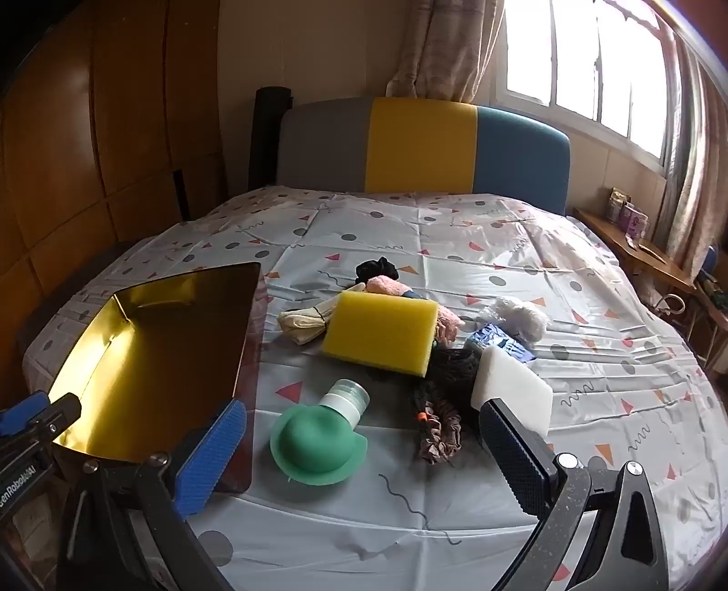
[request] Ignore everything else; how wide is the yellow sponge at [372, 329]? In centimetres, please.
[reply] 6.9 centimetres.
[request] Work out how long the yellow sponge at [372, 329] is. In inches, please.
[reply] 4.0 inches.
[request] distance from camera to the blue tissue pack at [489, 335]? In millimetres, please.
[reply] 291 millimetres.
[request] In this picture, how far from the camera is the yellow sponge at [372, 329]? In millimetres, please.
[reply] 258 millimetres.
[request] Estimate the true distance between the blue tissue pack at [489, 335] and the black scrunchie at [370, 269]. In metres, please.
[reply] 0.169 metres.
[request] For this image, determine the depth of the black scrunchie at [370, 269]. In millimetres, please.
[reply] 357 millimetres.
